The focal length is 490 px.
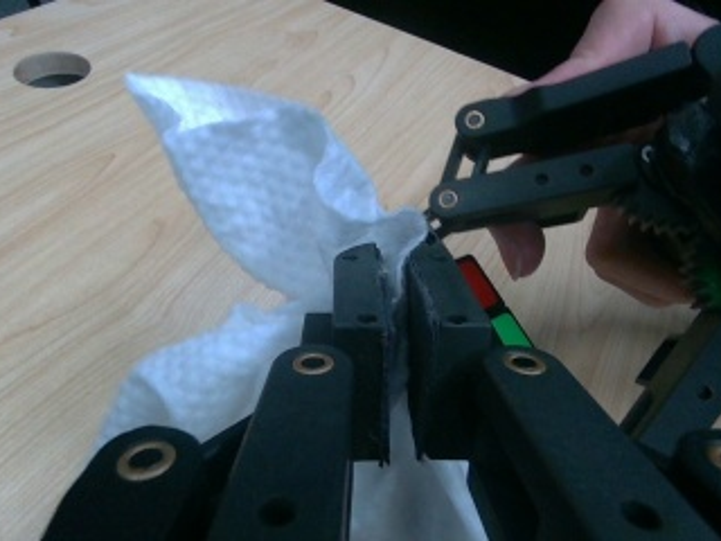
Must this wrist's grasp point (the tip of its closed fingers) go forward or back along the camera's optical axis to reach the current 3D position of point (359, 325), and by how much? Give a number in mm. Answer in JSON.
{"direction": "back", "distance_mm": 38}

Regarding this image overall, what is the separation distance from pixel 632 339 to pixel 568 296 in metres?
0.04

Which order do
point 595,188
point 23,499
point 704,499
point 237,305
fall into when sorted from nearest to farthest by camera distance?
point 704,499, point 595,188, point 23,499, point 237,305

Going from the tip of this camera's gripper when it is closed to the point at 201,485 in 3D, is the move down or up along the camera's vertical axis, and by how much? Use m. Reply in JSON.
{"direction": "down", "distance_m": 0.017}

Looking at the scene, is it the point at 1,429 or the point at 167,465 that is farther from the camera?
the point at 1,429

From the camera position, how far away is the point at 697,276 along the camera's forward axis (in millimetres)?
116

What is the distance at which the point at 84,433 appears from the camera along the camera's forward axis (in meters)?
0.19

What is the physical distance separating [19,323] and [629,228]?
0.818ft

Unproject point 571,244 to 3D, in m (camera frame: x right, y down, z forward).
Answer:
(0.129, -0.016, 0.303)

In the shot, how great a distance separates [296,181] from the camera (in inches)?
3.90

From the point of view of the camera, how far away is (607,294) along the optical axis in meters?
0.28

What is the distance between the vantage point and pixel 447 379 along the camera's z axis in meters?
0.08

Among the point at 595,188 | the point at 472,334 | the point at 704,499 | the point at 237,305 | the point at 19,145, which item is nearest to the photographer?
the point at 704,499

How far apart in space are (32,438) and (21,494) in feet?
0.07

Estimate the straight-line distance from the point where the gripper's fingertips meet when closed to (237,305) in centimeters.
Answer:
14.1

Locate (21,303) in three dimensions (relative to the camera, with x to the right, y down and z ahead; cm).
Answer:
(-15.7, 1.5, 22.1)

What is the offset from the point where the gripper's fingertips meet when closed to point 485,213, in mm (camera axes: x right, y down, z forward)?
(26, -22, 14)

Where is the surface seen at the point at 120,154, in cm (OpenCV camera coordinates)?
(-14.7, -7.1, 29.4)

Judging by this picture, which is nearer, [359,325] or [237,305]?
[359,325]

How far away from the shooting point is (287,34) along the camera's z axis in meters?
0.42

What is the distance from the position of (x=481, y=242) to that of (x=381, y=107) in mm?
144

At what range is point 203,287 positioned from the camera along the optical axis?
24.2 cm

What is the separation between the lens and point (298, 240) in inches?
4.04

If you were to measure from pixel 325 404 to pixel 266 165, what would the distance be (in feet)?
0.18

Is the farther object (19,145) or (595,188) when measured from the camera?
(19,145)

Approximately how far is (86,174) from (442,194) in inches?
9.37

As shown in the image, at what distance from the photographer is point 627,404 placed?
0.775 feet
